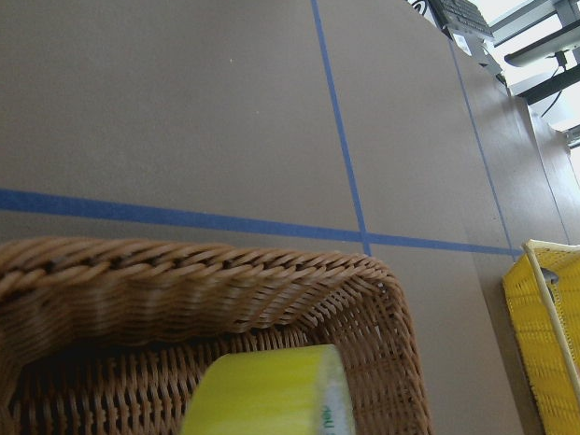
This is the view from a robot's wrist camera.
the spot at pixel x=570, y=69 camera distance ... 106.8 cm
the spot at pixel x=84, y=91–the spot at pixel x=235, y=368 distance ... 17.7 cm
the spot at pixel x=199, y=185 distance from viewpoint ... 28.5 cm
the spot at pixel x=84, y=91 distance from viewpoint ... 24.7 cm
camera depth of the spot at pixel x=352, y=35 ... 50.9 cm
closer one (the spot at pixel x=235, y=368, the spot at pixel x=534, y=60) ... The spot at pixel x=235, y=368
